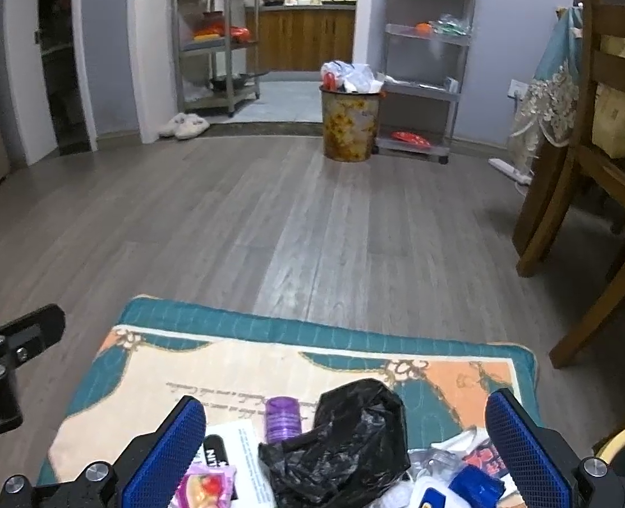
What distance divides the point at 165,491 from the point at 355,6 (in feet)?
11.05

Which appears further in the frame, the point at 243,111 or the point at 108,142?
the point at 243,111

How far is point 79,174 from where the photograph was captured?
1473 millimetres

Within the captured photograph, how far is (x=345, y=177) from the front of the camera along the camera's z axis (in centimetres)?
124.2

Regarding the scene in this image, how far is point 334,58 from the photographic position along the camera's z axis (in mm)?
2861

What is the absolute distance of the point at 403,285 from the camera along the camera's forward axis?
2.563 feet

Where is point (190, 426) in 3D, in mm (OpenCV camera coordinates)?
(-40, 53, 95)

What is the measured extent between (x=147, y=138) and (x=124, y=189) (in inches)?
24.14

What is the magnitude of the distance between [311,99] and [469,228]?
1.75m

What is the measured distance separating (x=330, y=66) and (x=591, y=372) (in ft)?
4.43

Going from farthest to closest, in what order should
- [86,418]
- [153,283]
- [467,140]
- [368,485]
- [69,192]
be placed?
[467,140], [69,192], [153,283], [86,418], [368,485]

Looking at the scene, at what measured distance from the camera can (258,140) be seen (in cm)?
159.0

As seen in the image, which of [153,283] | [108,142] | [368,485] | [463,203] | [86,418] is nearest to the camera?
[368,485]

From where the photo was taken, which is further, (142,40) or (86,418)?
(142,40)

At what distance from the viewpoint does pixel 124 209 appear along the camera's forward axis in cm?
111.4

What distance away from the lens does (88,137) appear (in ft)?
5.61

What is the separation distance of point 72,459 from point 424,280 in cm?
77.3

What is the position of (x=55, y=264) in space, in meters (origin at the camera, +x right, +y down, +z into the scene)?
(-0.826, 0.001, 0.886)

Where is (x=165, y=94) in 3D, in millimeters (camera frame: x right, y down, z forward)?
(-873, -954, 1755)

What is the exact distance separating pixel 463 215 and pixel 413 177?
287 millimetres

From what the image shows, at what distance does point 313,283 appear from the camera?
79.2cm

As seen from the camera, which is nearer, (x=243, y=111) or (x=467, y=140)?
(x=467, y=140)

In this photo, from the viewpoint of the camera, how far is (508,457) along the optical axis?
0.254 feet
